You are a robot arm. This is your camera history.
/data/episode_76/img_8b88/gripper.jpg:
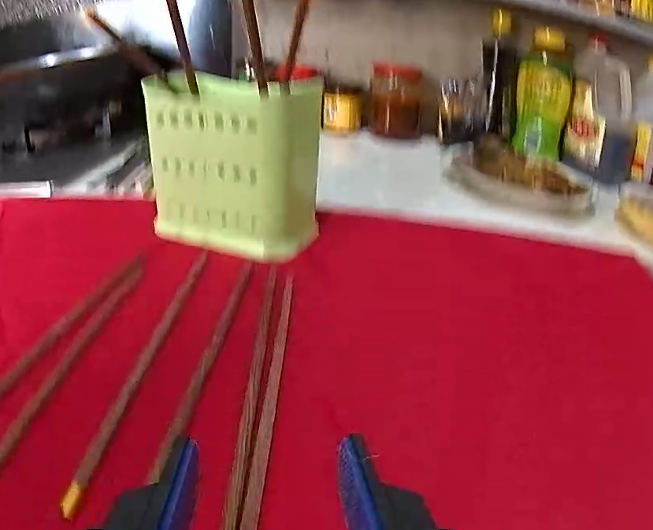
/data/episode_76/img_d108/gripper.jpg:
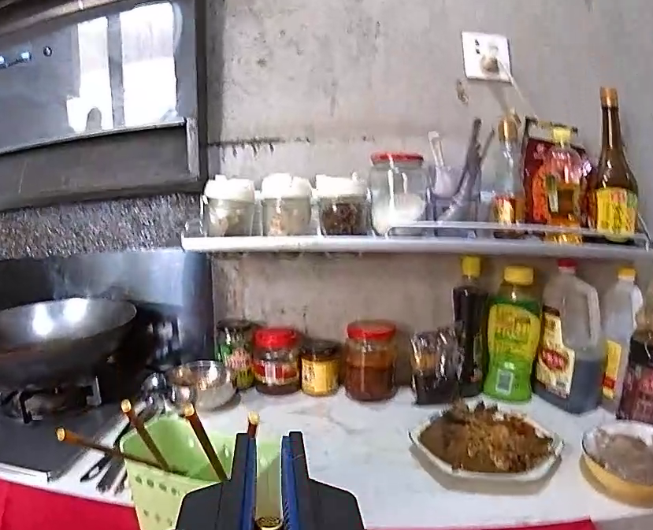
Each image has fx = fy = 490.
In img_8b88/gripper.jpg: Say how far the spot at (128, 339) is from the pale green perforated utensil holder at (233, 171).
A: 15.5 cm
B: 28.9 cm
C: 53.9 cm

A: 15.5 cm

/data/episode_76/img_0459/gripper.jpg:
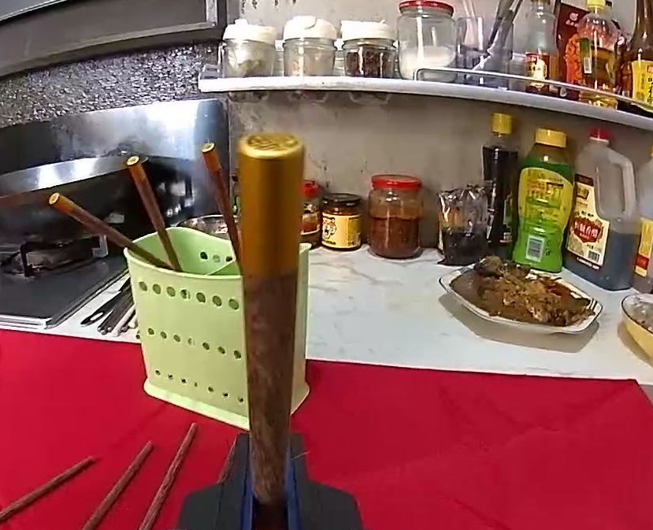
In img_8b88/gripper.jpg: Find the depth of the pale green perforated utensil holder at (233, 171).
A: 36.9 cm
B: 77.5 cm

A: 36.9 cm

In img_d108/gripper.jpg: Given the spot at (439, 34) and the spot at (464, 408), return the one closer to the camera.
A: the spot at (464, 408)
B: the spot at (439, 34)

A: the spot at (464, 408)

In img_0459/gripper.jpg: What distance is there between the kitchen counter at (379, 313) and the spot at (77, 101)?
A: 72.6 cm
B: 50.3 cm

A: 72.6 cm

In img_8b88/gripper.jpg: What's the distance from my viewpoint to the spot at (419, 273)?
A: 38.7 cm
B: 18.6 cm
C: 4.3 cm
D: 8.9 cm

A: 38.7 cm

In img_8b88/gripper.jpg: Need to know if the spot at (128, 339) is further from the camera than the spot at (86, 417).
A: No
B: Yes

B: Yes

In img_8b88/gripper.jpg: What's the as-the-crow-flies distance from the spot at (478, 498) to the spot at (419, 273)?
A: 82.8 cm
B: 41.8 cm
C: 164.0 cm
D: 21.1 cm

D: 21.1 cm

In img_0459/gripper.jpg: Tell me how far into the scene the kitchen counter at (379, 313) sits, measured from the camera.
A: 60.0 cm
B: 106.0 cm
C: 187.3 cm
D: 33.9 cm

A: 60.0 cm

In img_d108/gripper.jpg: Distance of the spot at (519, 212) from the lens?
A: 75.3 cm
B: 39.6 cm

A: 75.3 cm

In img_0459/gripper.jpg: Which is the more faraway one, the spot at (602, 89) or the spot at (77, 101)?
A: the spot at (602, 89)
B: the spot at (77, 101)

B: the spot at (77, 101)

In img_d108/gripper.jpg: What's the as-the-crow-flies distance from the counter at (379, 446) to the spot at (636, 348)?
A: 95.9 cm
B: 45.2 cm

B: 45.2 cm

